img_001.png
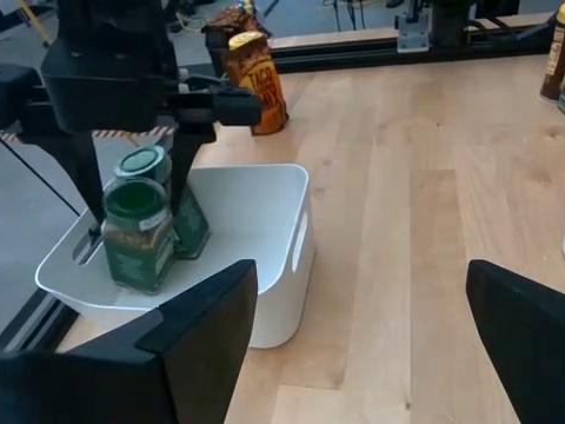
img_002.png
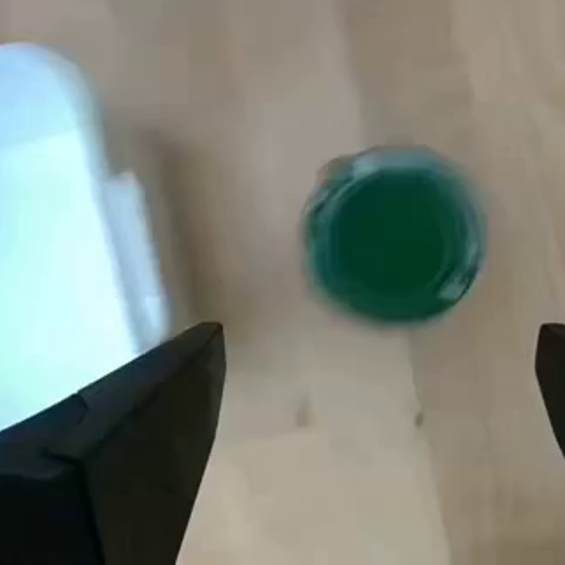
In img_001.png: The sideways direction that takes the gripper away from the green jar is right.
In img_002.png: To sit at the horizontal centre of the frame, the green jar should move left.
